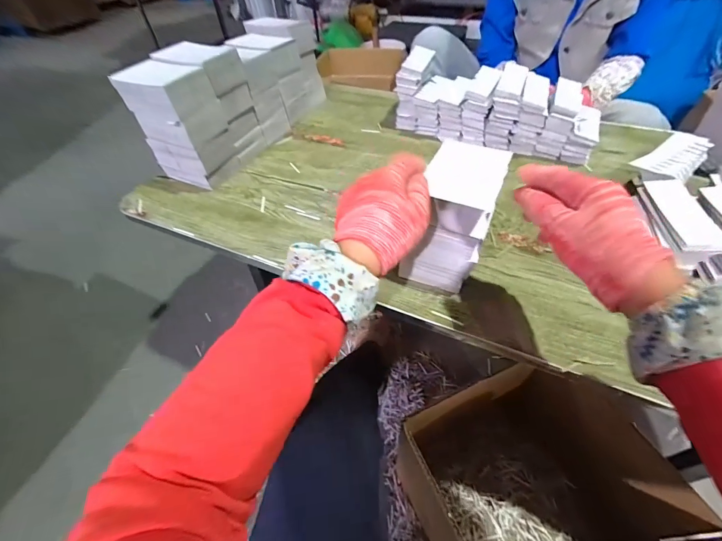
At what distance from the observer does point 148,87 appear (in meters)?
0.48

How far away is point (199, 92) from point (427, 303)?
46.0 cm

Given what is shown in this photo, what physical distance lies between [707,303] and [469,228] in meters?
0.19

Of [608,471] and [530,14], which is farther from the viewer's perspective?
[530,14]

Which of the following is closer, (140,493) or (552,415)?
(140,493)

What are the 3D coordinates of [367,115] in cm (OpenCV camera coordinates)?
(1.4, -34.0, 75.3)

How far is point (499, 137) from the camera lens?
62.7 cm

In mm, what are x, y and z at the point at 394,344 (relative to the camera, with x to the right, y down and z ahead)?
(89, 198, 914)

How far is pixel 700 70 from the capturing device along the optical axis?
1.21m

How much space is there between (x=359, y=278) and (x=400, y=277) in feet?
0.65

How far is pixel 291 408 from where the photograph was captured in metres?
0.25

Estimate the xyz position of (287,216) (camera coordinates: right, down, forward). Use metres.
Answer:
(-0.118, -0.088, 0.553)

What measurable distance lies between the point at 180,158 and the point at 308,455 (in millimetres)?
502

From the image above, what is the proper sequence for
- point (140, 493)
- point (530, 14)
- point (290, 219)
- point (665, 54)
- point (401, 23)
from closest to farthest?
point (140, 493), point (290, 219), point (530, 14), point (665, 54), point (401, 23)

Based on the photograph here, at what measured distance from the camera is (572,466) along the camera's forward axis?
0.63 m

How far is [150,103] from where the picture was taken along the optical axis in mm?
500

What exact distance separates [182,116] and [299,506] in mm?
539

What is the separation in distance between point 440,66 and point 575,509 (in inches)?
40.80

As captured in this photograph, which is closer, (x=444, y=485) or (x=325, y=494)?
(x=325, y=494)

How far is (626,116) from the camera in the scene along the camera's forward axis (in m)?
0.77

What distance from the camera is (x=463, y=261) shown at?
391mm

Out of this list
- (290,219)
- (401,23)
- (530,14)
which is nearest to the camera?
(290,219)

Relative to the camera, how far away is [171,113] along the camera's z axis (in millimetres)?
502
